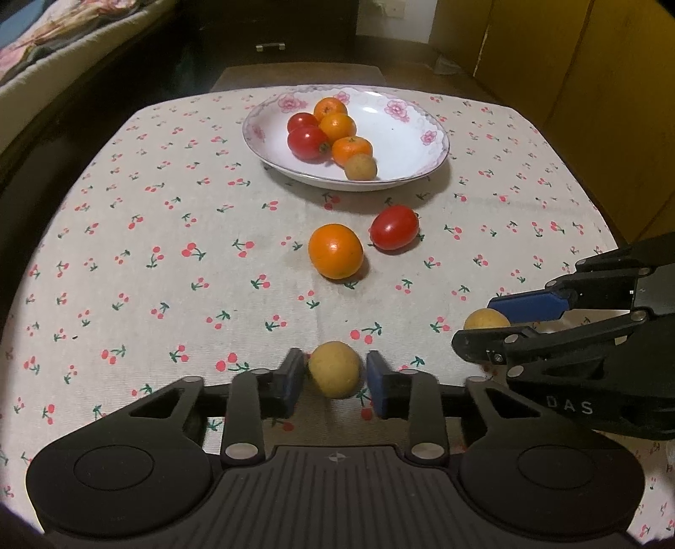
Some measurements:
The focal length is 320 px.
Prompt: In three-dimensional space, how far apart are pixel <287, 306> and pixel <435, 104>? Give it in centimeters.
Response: around 34.9 centimeters

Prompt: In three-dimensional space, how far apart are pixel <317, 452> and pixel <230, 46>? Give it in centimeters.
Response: around 111.9 centimeters

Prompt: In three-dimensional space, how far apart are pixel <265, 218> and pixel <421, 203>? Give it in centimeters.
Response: around 12.8 centimeters

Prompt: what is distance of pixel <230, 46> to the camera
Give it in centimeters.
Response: around 76.1 centimeters

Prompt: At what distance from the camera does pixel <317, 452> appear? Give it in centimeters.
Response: around 6.1 centimeters

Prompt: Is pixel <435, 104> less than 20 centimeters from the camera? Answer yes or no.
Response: no

